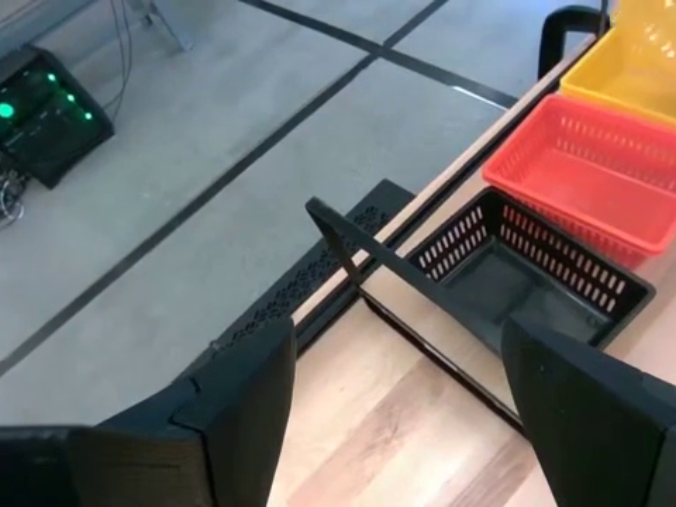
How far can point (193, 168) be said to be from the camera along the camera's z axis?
2.108m

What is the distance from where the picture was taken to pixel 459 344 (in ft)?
1.249

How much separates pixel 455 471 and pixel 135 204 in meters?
2.031

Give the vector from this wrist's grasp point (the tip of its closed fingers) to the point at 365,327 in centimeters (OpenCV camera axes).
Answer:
(1.4, 5.6, 35.9)

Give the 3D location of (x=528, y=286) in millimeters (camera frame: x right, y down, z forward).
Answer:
(171, 30, 401)

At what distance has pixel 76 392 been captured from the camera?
5.287 feet

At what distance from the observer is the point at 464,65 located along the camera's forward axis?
77.56 inches

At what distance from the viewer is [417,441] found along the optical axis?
0.394 m

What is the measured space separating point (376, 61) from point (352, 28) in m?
0.354

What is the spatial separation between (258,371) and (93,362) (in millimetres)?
1843

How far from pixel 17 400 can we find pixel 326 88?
178.2 cm

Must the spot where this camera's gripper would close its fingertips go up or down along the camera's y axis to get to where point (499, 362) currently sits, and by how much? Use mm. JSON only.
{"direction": "down", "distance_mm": 68}

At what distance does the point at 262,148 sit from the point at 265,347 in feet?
6.699

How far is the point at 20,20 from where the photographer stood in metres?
2.219

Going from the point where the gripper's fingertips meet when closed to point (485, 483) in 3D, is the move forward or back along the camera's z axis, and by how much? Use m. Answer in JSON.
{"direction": "forward", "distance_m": 0.252}

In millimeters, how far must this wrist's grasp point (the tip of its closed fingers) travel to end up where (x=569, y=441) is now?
43

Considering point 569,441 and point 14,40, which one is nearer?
point 569,441

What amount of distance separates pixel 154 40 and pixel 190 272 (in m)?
1.939

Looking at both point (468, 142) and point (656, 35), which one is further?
point (468, 142)

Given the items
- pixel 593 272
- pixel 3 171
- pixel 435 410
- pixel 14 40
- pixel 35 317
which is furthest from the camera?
pixel 3 171

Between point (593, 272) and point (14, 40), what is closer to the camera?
point (593, 272)

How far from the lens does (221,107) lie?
2.319 metres

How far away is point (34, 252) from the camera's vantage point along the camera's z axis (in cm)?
211.8

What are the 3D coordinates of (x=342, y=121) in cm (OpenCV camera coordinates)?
(2.3, -57.2, 199.0)

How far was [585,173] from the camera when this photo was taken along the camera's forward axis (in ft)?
1.435

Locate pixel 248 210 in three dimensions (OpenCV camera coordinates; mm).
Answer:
(-358, -172, 1853)

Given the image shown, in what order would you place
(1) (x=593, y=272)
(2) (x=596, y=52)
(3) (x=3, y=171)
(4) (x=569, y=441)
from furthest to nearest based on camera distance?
(3) (x=3, y=171)
(2) (x=596, y=52)
(1) (x=593, y=272)
(4) (x=569, y=441)
